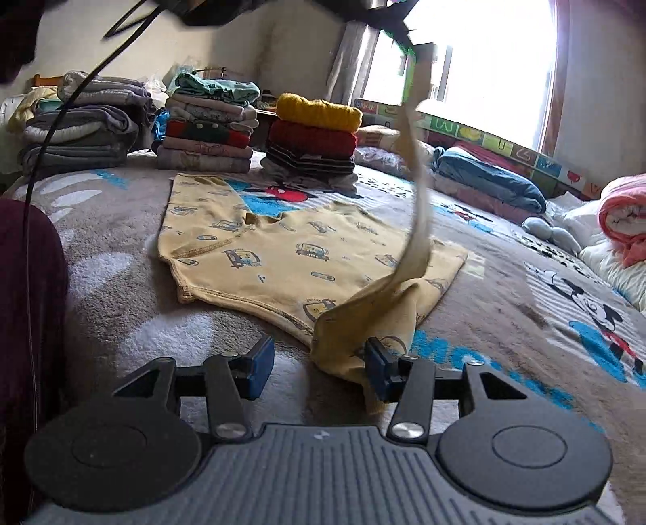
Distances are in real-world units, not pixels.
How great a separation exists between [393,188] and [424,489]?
913 mm

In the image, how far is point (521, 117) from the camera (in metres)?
1.34

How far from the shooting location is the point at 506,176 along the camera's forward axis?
1.10 m

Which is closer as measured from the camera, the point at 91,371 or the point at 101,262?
the point at 91,371

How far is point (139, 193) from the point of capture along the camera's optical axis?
35.4 centimetres

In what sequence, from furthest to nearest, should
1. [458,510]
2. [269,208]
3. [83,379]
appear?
[269,208] > [83,379] > [458,510]

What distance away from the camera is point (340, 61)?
5.102 ft

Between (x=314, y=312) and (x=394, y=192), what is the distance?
27.35 inches

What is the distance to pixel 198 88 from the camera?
517 mm

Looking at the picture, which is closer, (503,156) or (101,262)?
(101,262)

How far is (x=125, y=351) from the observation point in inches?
5.28

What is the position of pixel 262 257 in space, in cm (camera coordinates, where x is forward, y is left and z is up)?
(25.3, 4.8, 1.4)

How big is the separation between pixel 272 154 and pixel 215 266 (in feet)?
1.47

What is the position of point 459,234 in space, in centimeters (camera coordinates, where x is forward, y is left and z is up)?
(51.5, -26.0, 7.3)

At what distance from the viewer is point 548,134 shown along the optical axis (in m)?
1.22

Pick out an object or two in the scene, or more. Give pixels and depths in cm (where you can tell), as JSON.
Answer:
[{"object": "bedspread", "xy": [505, 291], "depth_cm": 31.2}, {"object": "pale yellow garment", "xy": [279, 255], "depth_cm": 26.4}, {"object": "bright window", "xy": [485, 61]}]

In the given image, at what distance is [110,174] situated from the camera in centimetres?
42.6

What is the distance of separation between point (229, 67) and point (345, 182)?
1.86m
